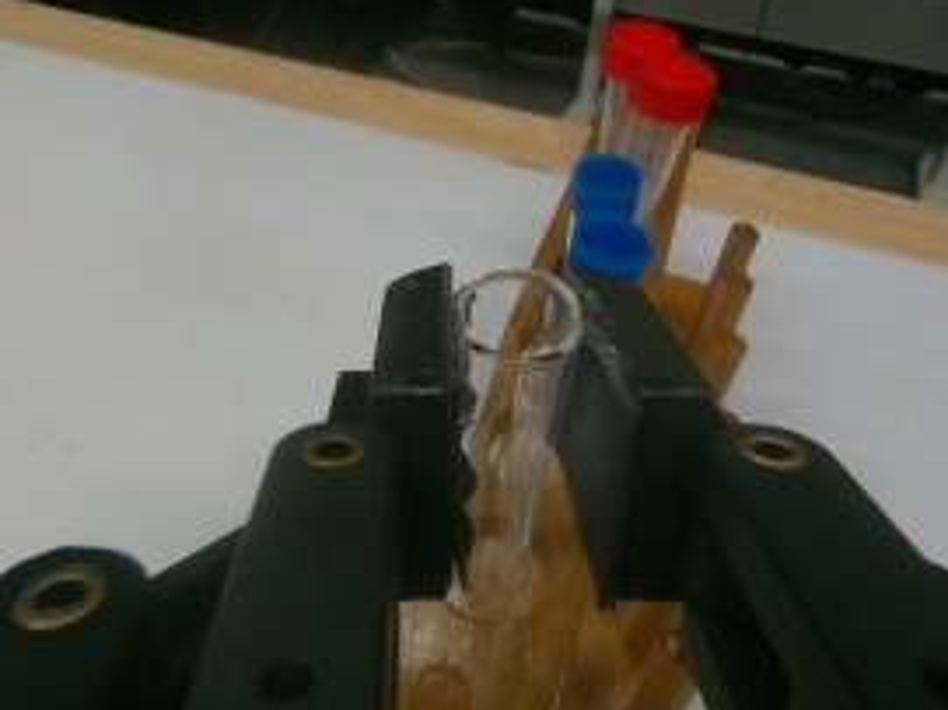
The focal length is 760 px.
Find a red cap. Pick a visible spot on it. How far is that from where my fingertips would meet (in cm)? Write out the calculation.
Where the fingertips would meet: at (492, 337), depth ≈ 11.2 cm
Red cap: at (673, 89), depth ≈ 19.1 cm
Forward = object depth - fingertip depth = 19.1 - 11.2 = 7.9 cm
Right of the fingertips ≈ 5.2 cm
Down from the fingertips ≈ -5.8 cm
Straight-line distance = √(forward² + right² + down²) = √(7.9² + 5.2² + (-5.8)²) = 11.1 cm
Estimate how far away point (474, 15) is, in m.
1.868
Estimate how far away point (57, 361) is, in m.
0.288
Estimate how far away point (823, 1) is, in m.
1.478
